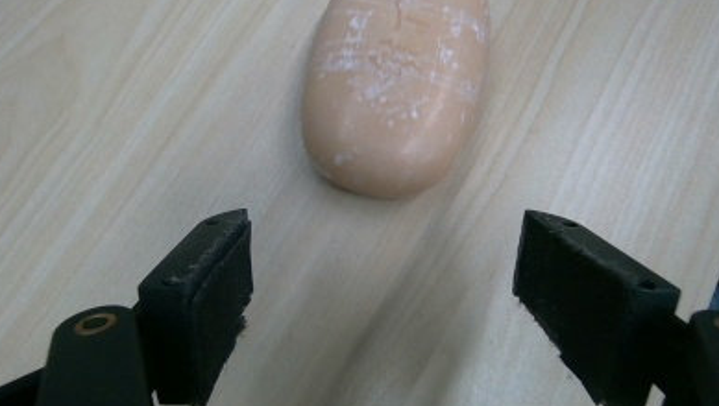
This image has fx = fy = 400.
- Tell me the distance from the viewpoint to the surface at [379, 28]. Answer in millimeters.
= 126
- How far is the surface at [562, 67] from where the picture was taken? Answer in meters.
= 0.156
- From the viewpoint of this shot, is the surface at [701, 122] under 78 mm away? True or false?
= False.
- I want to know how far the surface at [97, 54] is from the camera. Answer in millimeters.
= 153
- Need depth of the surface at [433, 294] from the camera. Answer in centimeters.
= 13.5
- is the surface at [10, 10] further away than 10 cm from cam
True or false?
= True.
